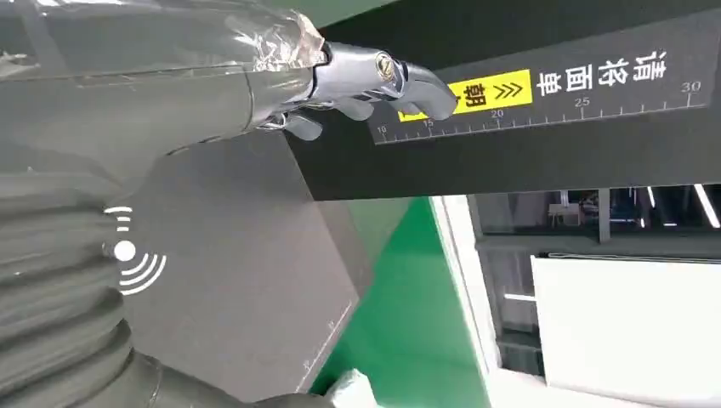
Operator: How far does pixel 460,87 lie from the point of view of this shot in millimetres? No need to be exact.
Robot: 239 millimeters
